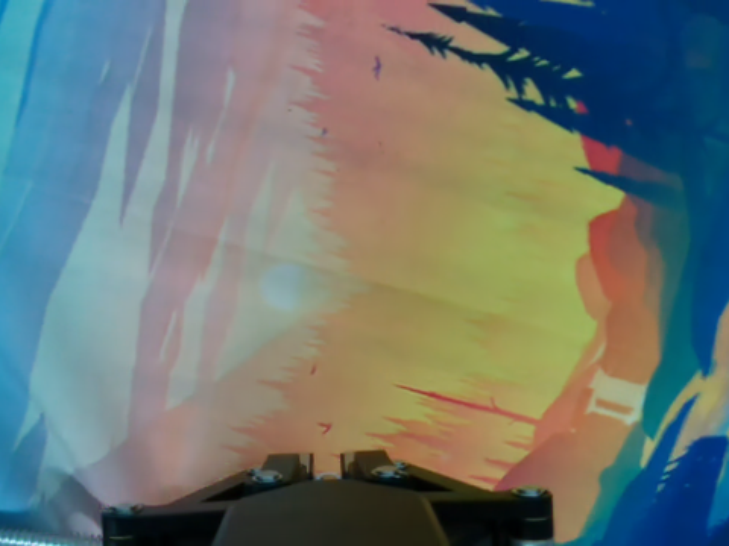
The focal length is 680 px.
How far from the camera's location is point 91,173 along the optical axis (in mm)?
264

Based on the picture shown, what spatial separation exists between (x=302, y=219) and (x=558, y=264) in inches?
4.60

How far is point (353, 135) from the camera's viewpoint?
0.925 ft

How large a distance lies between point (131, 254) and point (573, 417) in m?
0.21

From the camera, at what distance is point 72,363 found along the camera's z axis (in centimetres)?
27.4

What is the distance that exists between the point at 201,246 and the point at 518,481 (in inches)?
7.37

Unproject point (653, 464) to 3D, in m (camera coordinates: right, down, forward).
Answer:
(0.142, 0.095, 0.345)

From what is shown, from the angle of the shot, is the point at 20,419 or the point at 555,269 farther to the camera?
the point at 555,269

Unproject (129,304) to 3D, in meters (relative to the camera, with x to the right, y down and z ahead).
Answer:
(-0.095, 0.013, 0.275)

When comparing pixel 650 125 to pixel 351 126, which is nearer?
pixel 351 126

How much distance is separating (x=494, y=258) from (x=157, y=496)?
0.588 feet

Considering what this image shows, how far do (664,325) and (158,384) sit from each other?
0.759ft

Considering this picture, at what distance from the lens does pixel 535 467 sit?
332 mm

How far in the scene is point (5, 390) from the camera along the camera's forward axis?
10.68 inches

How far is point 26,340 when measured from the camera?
0.27 m

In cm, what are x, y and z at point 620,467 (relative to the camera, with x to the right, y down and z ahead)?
(12.5, 9.5, 34.1)

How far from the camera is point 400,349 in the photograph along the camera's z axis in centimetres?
30.5

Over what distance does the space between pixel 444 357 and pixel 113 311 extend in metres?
0.14

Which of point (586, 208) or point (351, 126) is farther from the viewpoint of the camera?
point (586, 208)

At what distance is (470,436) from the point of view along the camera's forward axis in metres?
0.32

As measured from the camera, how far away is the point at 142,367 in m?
0.28
